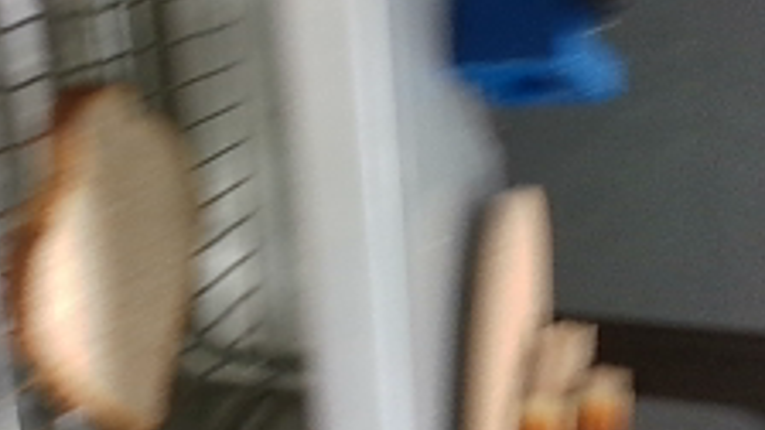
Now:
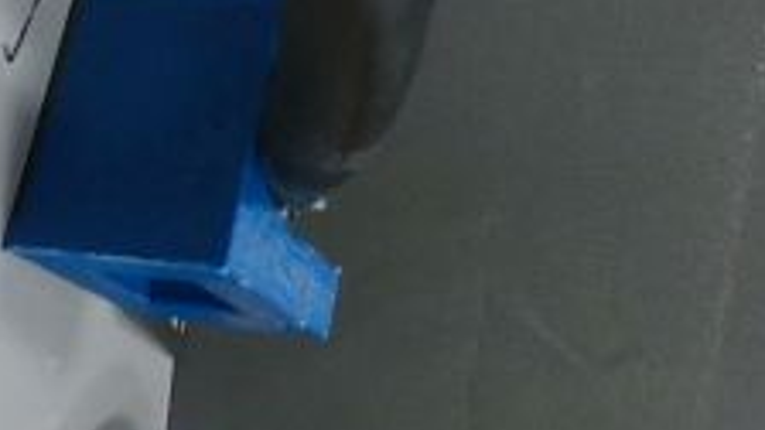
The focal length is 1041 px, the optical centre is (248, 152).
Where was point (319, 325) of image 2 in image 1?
[598, 96]
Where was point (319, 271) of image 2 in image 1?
[596, 67]
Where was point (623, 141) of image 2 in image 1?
out of view
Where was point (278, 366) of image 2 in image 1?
[532, 177]
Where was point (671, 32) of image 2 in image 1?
out of view
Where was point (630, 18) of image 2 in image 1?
out of view
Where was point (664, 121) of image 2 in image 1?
out of view
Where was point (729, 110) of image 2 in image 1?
out of view
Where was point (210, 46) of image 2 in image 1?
out of view
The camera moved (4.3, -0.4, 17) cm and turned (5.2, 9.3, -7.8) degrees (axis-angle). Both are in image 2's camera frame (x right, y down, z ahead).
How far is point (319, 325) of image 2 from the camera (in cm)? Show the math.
In image 1: (598, 96)
Lens distortion: small
Corrected for the turn = (598, 96) rotated by (-5.2, -9.3, 7.8) degrees = (417, 226)
Shift in y = 226 - 325 = -99 px
Pixels from centre = 226 - 152 = 74 px
Depth = (focal length × move down - pixels from centre × move ahead) / shift = (1041 × (-0.4) - 74 × 17) / (-99) = (-416.4 - 1258) / (-99) = -1674.4 / (-99) = 16.9 cm
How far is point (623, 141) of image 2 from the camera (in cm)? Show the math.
In image 1: out of view, so can't triangulate
Depth ≈ 38.5 cm
